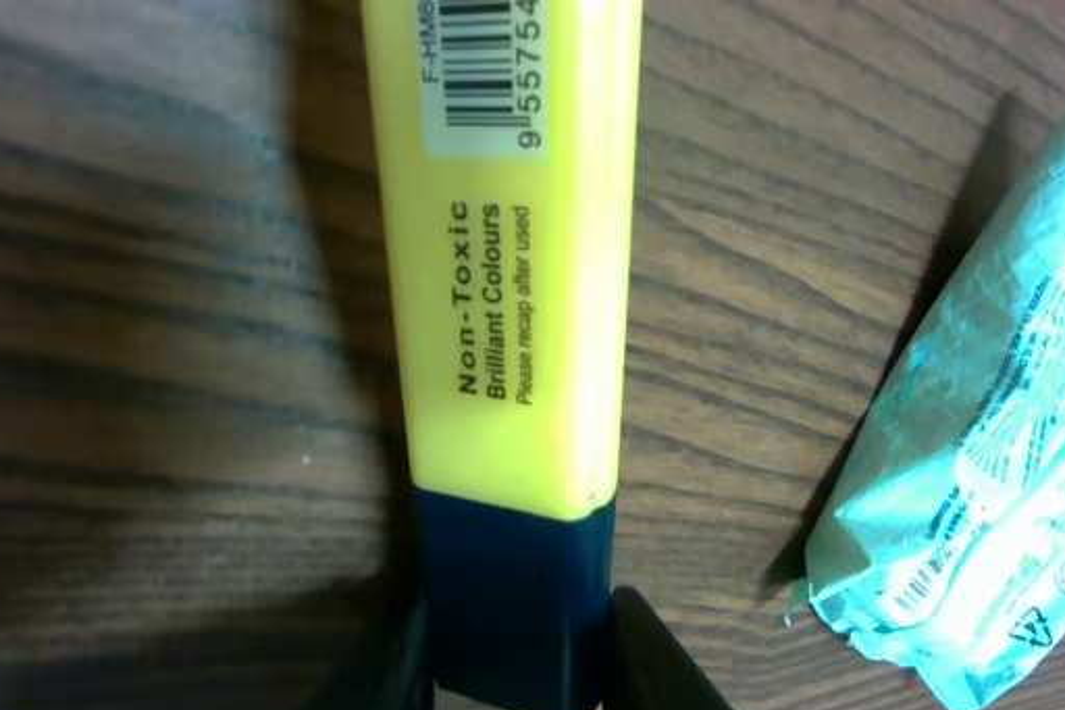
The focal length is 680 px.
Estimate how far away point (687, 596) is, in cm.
12.8
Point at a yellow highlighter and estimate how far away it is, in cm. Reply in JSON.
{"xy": [502, 73], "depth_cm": 6.2}
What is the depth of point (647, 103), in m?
0.105
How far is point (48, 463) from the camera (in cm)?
7.3
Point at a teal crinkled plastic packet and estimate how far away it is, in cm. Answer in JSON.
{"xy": [1020, 459], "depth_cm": 13.6}
